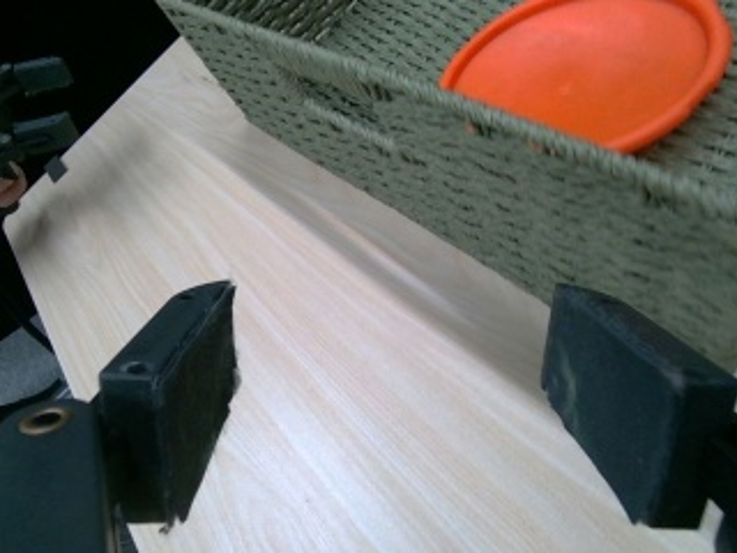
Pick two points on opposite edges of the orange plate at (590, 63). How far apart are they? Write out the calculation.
Real size ≈ 14.6 cm
Edges: (443, 77), (722, 77)
Apparent size = 722 − 443 = 279 px
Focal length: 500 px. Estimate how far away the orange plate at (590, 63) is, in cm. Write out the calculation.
Distance = focal length × real size / apparent size = 500 × 14.6 / 279 = 26.2 cm
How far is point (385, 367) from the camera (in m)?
0.269
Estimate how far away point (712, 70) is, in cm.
23.2
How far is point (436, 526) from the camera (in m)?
0.220
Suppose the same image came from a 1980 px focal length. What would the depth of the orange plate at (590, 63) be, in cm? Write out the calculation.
Distance = focal length × real size / apparent size = 1980 × 14.6 / 279 = 103.6 cm
